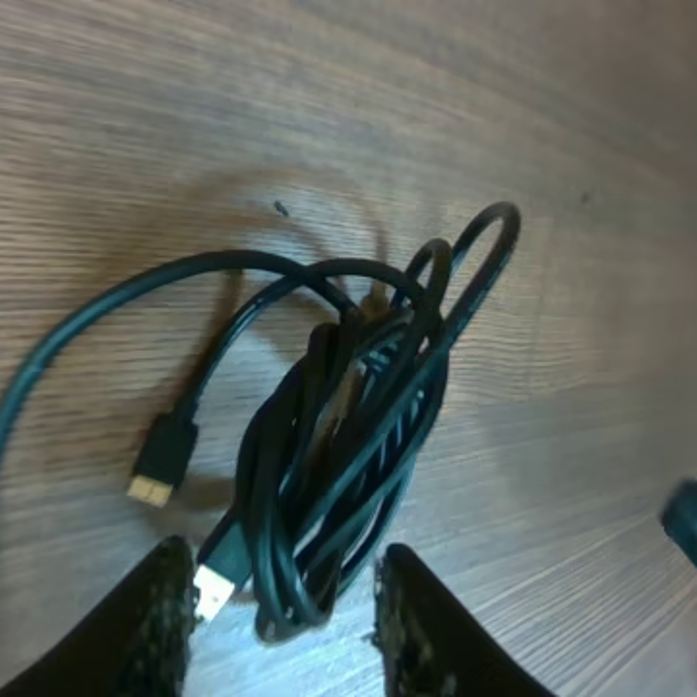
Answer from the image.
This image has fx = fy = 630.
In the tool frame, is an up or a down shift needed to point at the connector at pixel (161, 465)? The gripper should go down.
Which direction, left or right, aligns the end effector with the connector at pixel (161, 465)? For the connector at pixel (161, 465), it's left.
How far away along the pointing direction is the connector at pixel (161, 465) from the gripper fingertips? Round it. Around 0.09 meters forward.
